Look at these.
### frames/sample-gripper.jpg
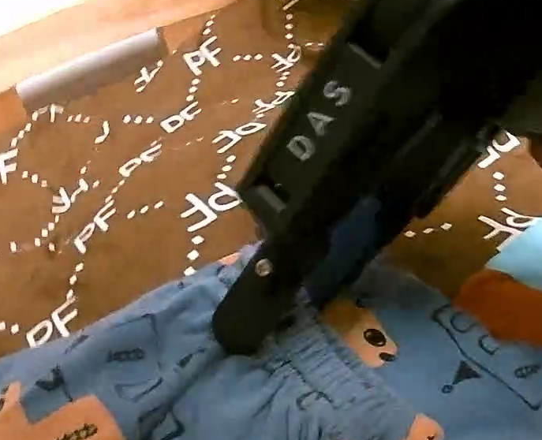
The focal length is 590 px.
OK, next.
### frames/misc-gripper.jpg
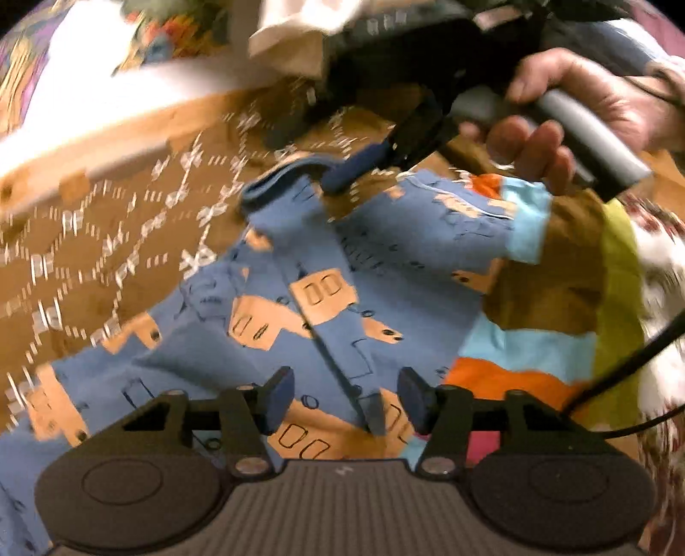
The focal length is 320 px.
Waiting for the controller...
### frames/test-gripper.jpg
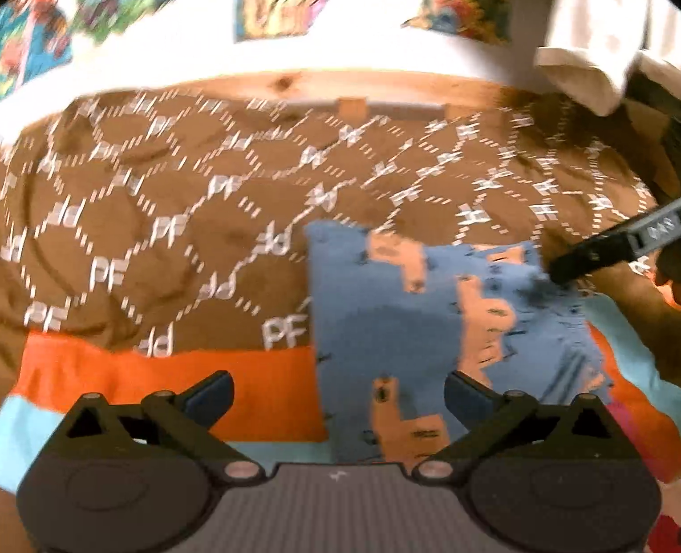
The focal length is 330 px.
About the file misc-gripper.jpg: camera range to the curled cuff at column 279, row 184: 10.7 in
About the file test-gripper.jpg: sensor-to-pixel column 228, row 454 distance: 2.5 in
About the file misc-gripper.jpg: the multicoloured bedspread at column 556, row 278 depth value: 9.1 in
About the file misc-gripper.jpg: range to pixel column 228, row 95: 16.9 in
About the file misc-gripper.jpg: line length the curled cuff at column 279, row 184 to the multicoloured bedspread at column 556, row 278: 10.2 in
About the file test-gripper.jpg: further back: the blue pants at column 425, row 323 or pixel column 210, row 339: pixel column 210, row 339
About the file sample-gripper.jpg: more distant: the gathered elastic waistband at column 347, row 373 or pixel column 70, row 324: pixel column 70, row 324
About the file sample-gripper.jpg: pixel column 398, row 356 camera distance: 7.8 in
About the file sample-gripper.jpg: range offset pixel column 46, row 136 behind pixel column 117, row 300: 7.1 in
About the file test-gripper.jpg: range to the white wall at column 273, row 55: 17.8 in
